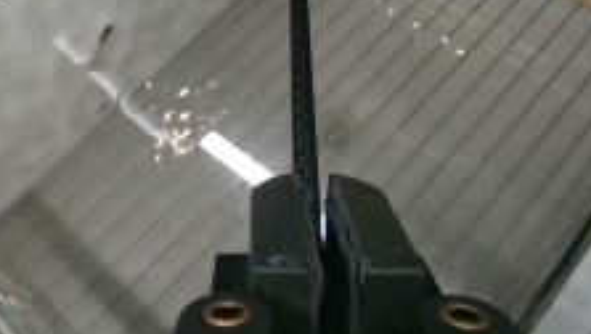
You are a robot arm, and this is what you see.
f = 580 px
Could you estimate how much farther point (560, 3) is from the camera than point (587, 194)? No need to be exact. Don't use digits.
thirty-seven millimetres
Could you estimate how much farther point (221, 27) is from the camera than point (38, 131)? No need to be exact. Don't use digits.
forty millimetres
What depth would a depth sensor at the camera report for point (462, 208)? No need to be exact. Don't use digits.
two hundred four millimetres
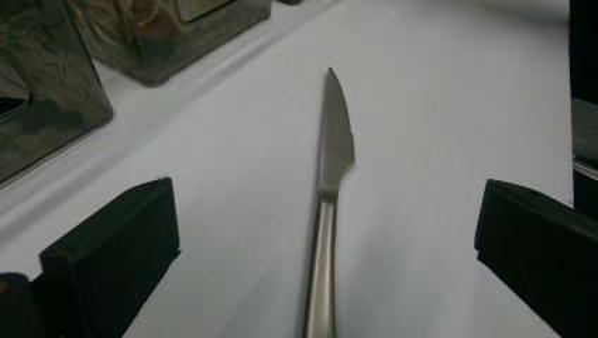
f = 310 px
Could you estimate how much farther the silver table knife near (336, 154) is from the camera than point (198, 214)? No need to be exact. Don't use digits.
thirty millimetres
Could you estimate how much farther point (226, 55) is from the camera than point (308, 142)? No need to be exact. Don't use digits.
fifty-four millimetres
What depth would a depth sensor at the camera report for point (74, 128)? No need to be exact. Don't use digits.
one hundred seventy-one millimetres
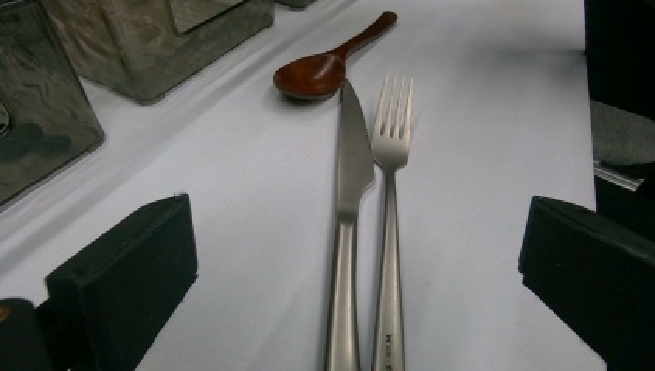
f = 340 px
Could you estimate how much farther point (336, 28) is from the camera than the knife near (350, 232)? No need to be exact. Don't use digits.
one hundred forty-five millimetres
Could you estimate how much farther point (280, 267) is from the camera than point (129, 263)? No need to be exact. Don't use digits.
ninety-one millimetres
What depth would a depth sensor at the camera report for point (138, 328)? No need to be exact. Don't use digits.
sixty-three millimetres
